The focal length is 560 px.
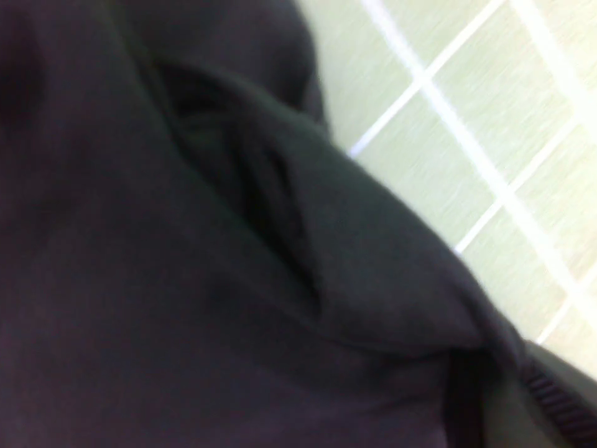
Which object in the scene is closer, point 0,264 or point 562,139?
point 0,264

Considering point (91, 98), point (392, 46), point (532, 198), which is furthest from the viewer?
point (532, 198)

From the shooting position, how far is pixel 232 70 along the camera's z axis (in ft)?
0.494

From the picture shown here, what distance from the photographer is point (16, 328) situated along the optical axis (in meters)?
0.144

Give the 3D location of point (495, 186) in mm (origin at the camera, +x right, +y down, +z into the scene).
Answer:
(63, -12, 181)

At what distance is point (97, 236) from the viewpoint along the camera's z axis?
0.479 feet

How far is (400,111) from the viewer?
167 mm

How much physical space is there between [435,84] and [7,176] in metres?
0.120

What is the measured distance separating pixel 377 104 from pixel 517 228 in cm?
6.5

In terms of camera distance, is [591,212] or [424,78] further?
[591,212]

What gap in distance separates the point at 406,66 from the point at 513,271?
0.077 meters

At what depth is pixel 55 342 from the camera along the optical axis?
14.6 centimetres

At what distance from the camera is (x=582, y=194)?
0.633 feet

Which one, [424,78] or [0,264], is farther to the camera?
[424,78]

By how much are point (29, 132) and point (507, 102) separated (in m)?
0.137

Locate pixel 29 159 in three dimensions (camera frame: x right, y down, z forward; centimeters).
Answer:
(-6.6, -1.6, 13.8)

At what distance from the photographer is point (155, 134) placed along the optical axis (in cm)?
14.4

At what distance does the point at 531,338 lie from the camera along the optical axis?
194 millimetres

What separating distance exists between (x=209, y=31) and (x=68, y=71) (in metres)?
0.037

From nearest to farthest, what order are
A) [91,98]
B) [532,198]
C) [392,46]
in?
[91,98] < [392,46] < [532,198]

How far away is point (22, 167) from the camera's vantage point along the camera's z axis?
0.453 feet

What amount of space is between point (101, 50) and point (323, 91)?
59 mm

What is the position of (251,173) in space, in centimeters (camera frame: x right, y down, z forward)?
(-1.3, -1.4, 15.7)
